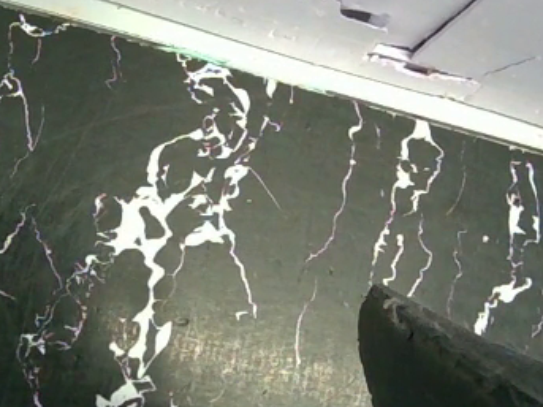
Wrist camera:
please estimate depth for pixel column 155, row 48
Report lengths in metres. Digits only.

0.345

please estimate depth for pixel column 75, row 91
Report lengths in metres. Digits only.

0.330

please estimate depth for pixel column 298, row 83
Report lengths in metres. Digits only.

0.365

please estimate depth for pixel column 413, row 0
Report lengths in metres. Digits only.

0.323

